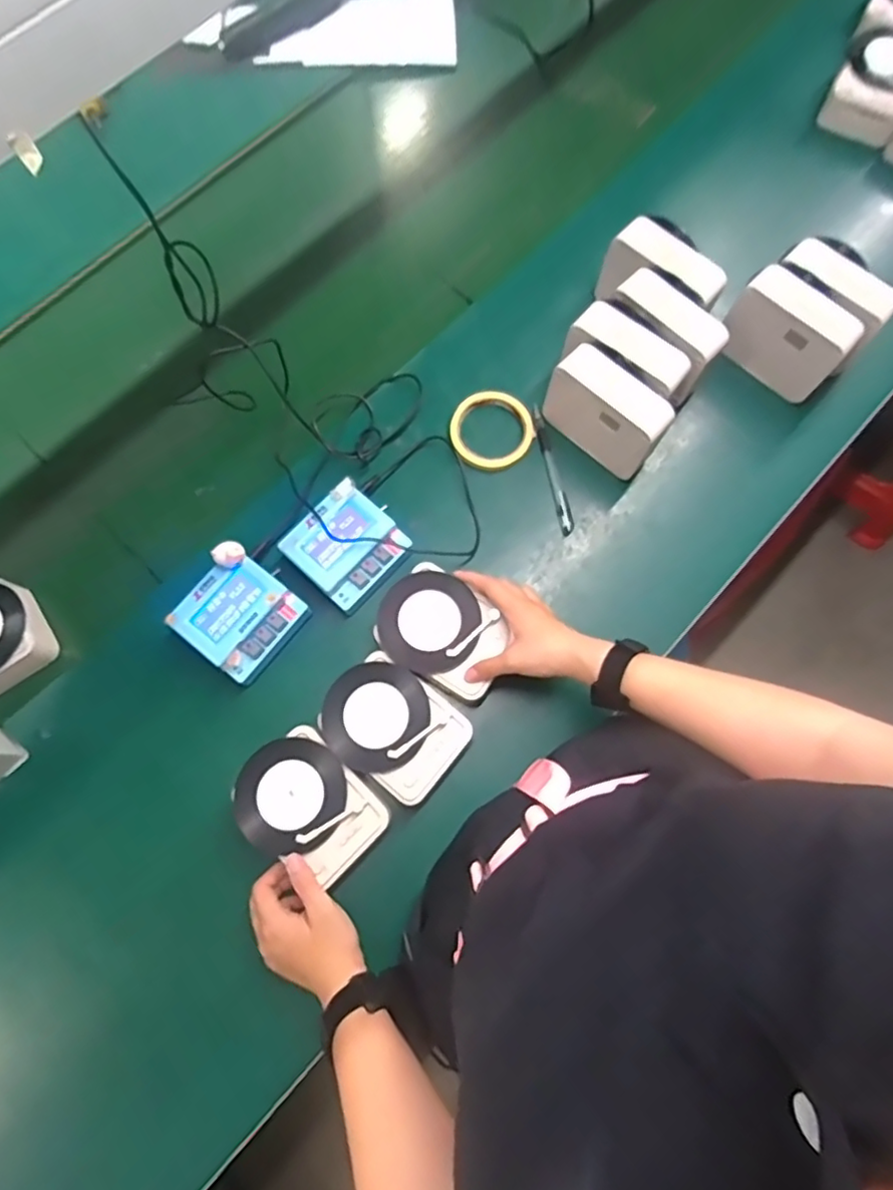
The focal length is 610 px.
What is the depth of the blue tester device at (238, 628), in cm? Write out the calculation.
Edges: (273, 575), (202, 656)
Real size across the view ≈ 10.8 cm
Size in pixels = sqrt((273 - 202)^2 + (656 - 575)^2) = 108 px
Distance = focal length * real size / size in pixels = 610 * 10.8 / 108 = 61.0 cm
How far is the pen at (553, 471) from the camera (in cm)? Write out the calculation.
Edges: (536, 406), (569, 535)
Real size across the view ≈ 15.1 cm
Size in pixels = sqrt((569 - 536)^2 + (535 - 406)^2) = 133 px
Distance = focal length * real size / size in pixels = 610 * 15.1 / 133 = 69.3 cm
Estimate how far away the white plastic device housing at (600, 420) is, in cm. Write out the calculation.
Edges: (552, 372), (654, 448)
Real size across the view ≈ 13.6 cm
Size in pixels = sqrt((654 - 552)^2 + (448 - 372)^2) = 127 px
Distance = focal length * real size / size in pixels = 610 * 13.6 / 127 = 65.3 cm
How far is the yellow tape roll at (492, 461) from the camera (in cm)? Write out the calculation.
Edges: (448, 431), (536, 431)
Real size across the view ≈ 10.0 cm
Size in pixels = 536 - 448 = 88 px
Distance = focal length * real size / size in pixels = 610 * 10.0 / 88 = 69.3 cm
